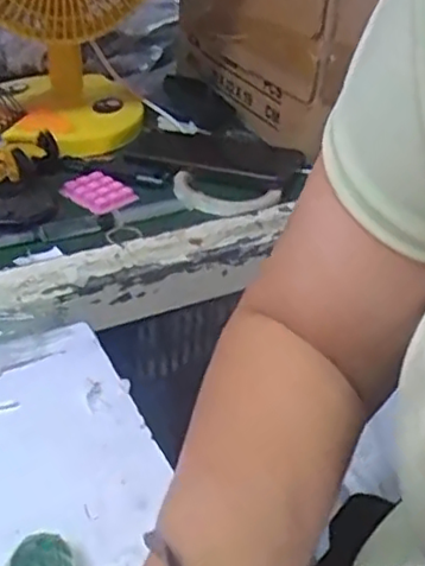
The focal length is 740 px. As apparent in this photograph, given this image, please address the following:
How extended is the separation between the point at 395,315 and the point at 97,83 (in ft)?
1.934

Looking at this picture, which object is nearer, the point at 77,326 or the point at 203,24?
the point at 77,326

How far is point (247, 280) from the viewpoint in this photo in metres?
0.617

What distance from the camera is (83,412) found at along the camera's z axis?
0.455m

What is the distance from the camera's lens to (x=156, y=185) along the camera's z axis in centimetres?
68.2

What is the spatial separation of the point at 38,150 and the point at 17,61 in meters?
0.229

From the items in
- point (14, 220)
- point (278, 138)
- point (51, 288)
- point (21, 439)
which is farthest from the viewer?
point (278, 138)

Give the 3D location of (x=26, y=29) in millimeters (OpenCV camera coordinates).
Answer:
(-175, -240, 669)

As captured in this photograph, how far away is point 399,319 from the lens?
364 millimetres

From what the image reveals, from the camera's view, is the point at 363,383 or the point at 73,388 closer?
the point at 363,383

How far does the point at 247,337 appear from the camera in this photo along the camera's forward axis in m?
0.381

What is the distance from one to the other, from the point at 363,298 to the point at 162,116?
19.08 inches

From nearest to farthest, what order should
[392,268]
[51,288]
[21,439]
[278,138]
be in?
[392,268] < [21,439] < [51,288] < [278,138]

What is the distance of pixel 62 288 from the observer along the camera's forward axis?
1.754ft

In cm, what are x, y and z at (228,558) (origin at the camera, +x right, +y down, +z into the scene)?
(0.5, 8.3, 23.1)

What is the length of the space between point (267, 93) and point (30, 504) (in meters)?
0.507

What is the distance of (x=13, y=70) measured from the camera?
2.896ft

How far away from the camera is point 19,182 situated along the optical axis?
2.184 ft

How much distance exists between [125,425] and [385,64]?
0.856 ft

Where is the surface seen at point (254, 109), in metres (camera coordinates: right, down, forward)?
(0.046, -0.188, 0.788)

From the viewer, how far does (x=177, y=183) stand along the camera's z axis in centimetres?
68.4

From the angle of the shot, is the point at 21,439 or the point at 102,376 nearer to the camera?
the point at 21,439

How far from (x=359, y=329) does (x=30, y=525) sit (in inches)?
7.76
